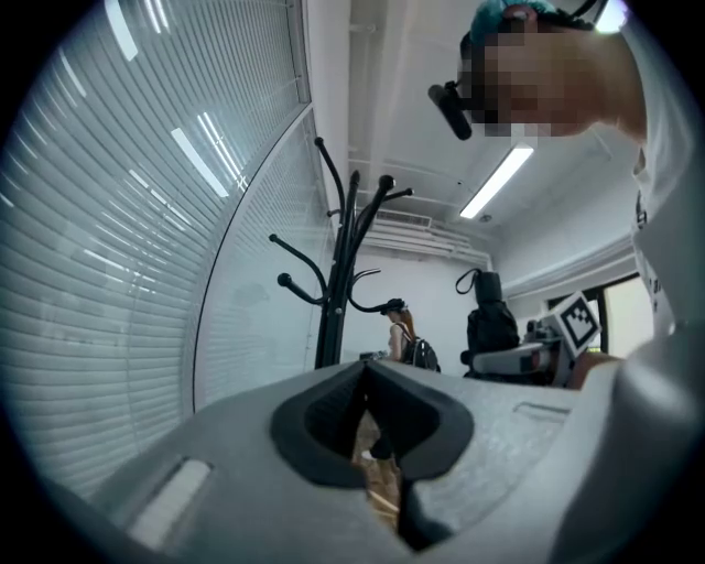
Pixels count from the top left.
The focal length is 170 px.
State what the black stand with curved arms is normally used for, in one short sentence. It is used for hanging coats, hats and bags.
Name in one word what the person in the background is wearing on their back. Backpack
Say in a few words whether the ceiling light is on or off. Switched on
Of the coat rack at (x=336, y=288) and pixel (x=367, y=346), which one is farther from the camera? pixel (x=367, y=346)
